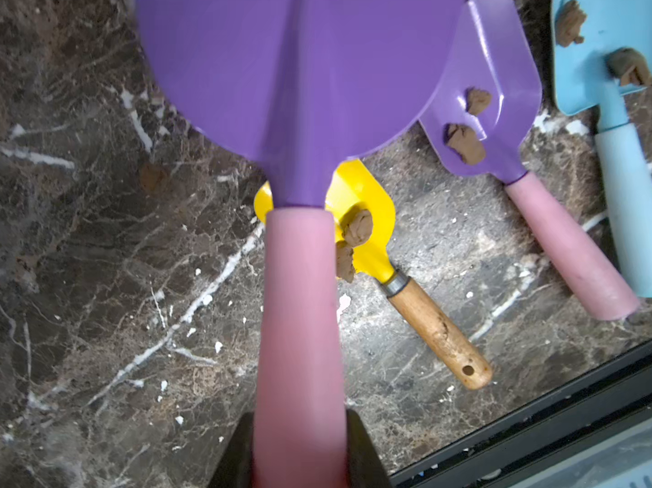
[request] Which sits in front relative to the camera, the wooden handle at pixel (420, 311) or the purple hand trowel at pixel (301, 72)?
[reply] purple hand trowel
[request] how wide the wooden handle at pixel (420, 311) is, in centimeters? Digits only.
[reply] 2.1
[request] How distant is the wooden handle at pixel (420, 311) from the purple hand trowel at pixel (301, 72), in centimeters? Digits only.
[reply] 17.0
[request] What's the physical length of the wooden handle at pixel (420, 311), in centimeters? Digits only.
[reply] 7.9
